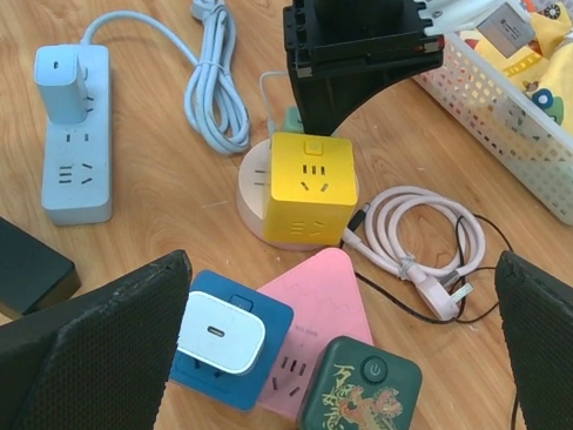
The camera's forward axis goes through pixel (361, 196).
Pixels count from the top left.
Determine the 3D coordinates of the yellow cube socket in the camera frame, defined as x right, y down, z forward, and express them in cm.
(-3.3, -0.2, 34.2)
